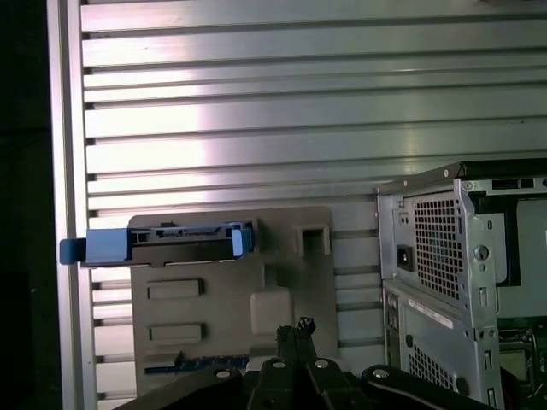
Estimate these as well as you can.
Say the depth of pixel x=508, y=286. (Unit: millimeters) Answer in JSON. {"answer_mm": 205}
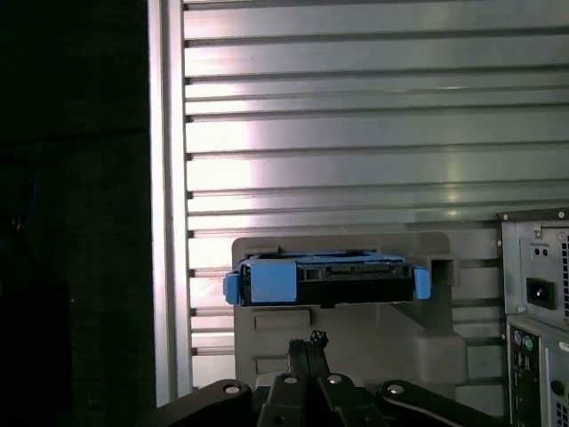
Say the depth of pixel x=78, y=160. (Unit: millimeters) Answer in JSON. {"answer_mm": 1174}
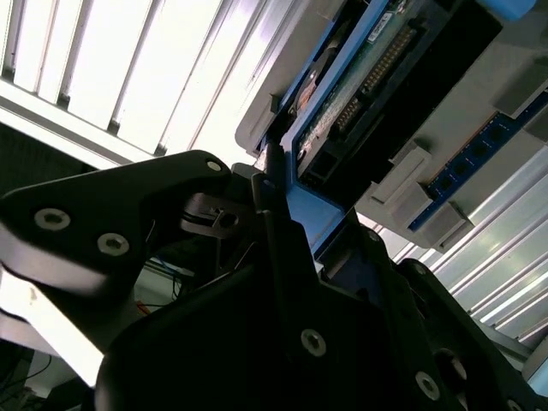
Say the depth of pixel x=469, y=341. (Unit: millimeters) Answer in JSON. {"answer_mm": 94}
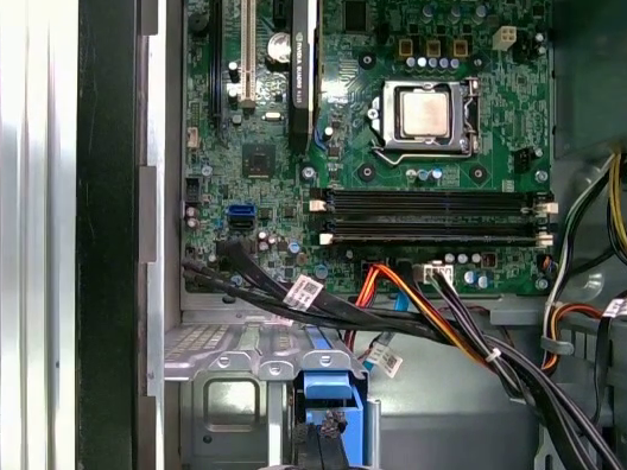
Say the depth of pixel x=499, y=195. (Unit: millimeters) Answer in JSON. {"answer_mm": 317}
